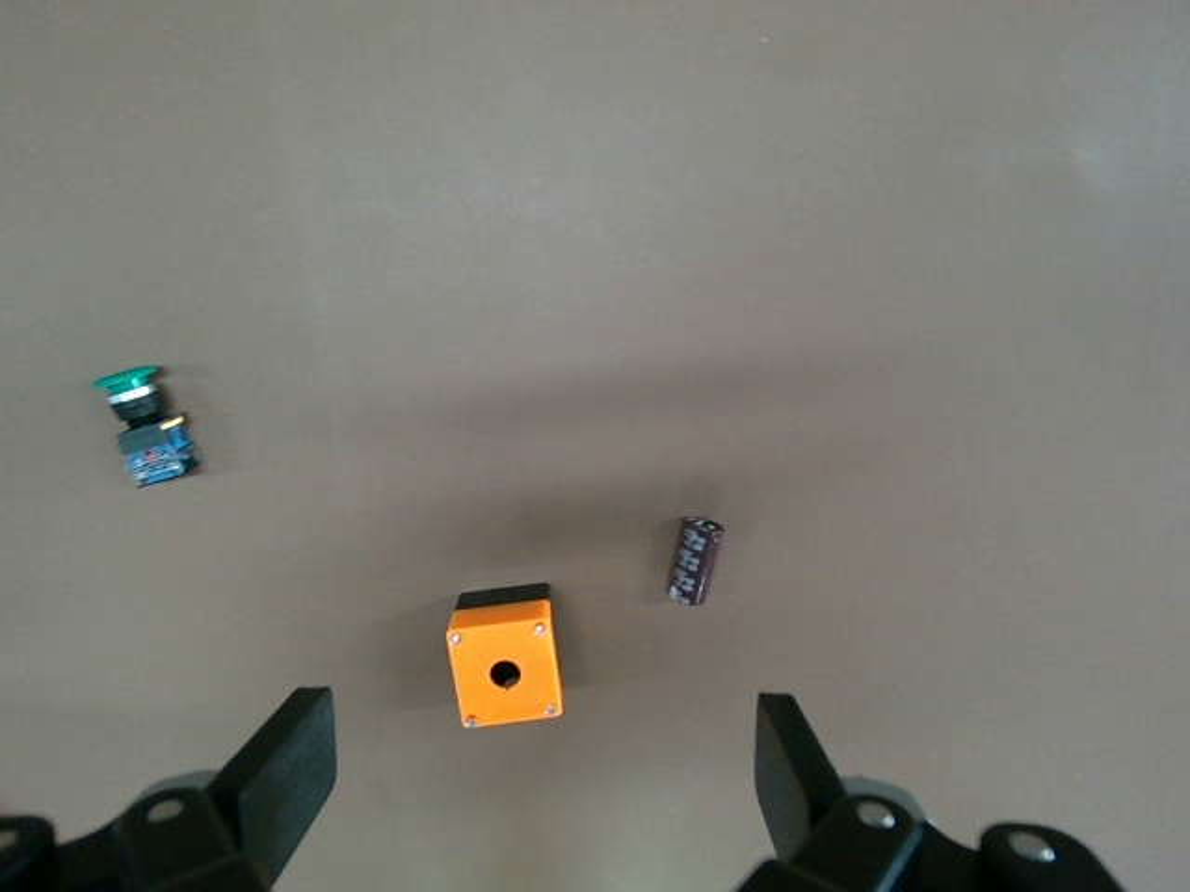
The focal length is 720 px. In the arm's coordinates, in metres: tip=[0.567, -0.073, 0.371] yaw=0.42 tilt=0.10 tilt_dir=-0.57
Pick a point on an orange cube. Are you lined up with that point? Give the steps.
Orange cube: at (502, 662)
Where the gripper would land: (552, 430)
Offset right in the image: about -0.040 m
Offset up in the image: about -0.163 m
Image right, in the arm's axes = (cos(yaw), sin(yaw)) = (cos(0.42), sin(0.42)) = (0.913, 0.408)
Image up, in the arm's axes = (-sin(yaw), cos(yaw)) = (-0.408, 0.913)
Move = offset right * image right + offset up * image up = -0.040 * (0.913, 0.408) + (-0.163) * (-0.408, 0.913) = (0.030, -0.165) m
Goal = tip + move = (0.567, -0.073) + (0.030, -0.165) = (0.597, -0.238) m
Length of the move = sqrt(0.030^2 + (-0.165)^2) = 0.168 m
Lined up (within 0.02 m)? 0.168 >= 0.02, so no
